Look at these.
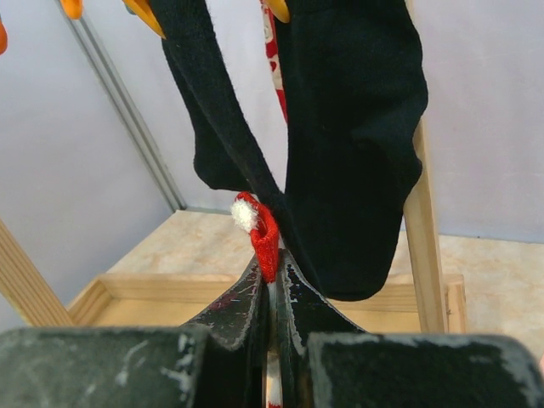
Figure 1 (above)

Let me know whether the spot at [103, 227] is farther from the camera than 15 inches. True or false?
true
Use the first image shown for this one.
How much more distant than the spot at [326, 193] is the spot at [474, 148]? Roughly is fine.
10 inches
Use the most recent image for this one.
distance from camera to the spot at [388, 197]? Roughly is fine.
8 inches
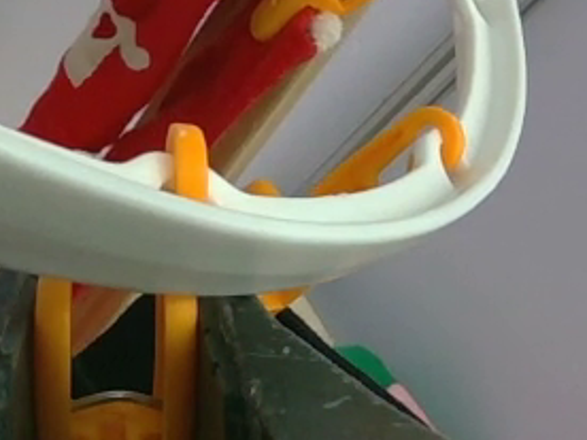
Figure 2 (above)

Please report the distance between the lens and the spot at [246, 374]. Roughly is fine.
4 inches
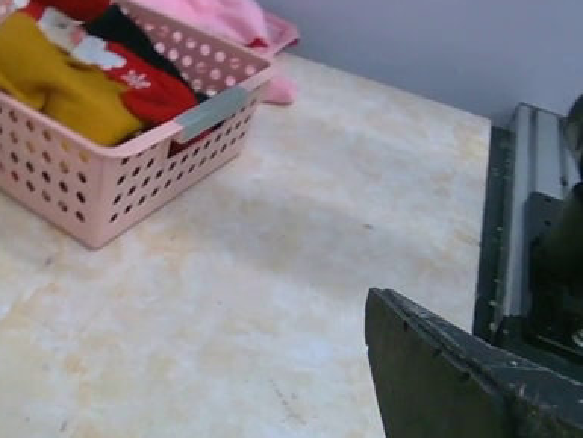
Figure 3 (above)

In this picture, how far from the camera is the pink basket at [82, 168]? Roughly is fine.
15 inches
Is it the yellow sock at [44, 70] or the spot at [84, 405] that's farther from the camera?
the yellow sock at [44, 70]
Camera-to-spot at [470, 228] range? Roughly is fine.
22 inches
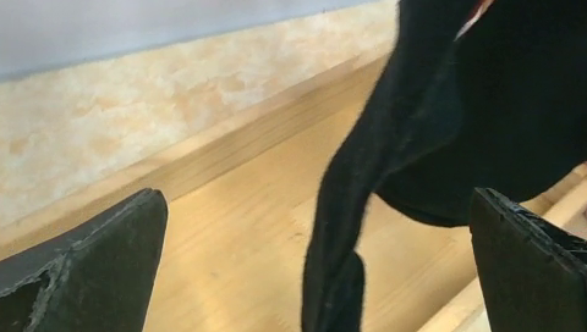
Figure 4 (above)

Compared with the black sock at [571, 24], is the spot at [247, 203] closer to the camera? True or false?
false
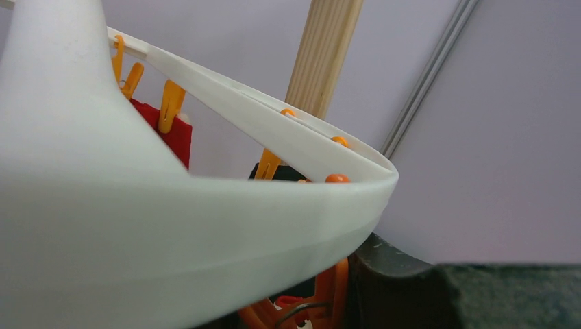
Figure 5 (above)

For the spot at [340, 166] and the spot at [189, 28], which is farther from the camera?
the spot at [189, 28]
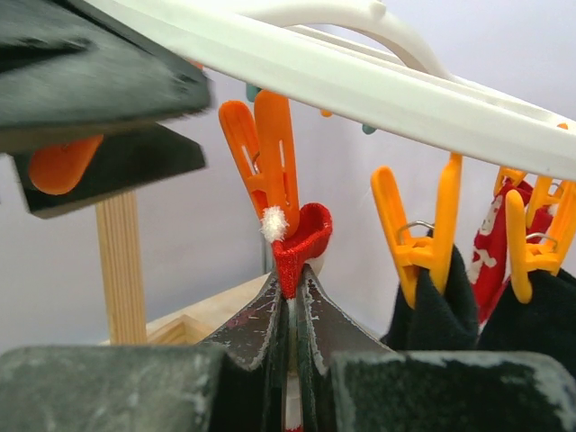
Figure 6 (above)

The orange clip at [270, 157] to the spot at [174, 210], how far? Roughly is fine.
26 inches
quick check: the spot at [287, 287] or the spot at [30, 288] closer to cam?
the spot at [287, 287]
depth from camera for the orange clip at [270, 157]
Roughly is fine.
5 inches
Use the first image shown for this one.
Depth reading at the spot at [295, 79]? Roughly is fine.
7 inches
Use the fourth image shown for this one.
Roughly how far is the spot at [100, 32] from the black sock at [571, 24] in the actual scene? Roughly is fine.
20 inches
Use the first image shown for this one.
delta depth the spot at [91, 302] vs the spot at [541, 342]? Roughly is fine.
10 inches
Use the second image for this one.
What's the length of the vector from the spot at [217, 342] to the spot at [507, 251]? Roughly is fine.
32 inches
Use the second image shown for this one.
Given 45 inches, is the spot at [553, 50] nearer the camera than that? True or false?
true
